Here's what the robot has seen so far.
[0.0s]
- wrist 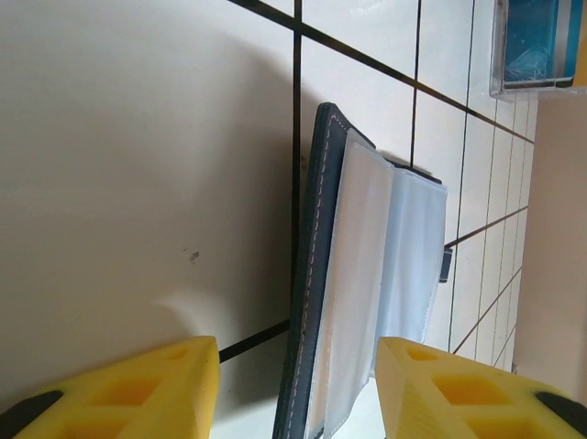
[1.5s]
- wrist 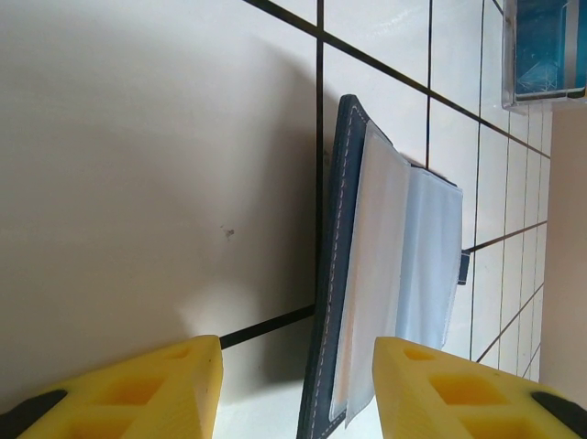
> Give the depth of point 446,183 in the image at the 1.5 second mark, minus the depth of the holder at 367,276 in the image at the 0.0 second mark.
6.0 cm.
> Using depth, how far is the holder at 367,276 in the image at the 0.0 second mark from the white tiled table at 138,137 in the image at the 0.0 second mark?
9.2 cm.
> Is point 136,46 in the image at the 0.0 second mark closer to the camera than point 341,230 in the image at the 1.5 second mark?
Yes.
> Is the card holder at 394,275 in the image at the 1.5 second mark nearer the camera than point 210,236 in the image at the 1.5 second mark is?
No.
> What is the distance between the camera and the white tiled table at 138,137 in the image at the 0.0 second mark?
8.0 cm.
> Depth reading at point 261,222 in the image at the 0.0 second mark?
11.2 cm.
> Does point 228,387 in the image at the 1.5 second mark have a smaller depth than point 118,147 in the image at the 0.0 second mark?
No.
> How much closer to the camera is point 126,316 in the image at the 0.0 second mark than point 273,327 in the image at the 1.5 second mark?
3.8 cm.
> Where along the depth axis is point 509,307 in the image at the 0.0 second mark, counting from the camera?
53.3 cm.
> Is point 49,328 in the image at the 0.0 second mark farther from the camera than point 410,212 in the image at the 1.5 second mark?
No.
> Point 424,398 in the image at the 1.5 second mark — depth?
6.2 cm.
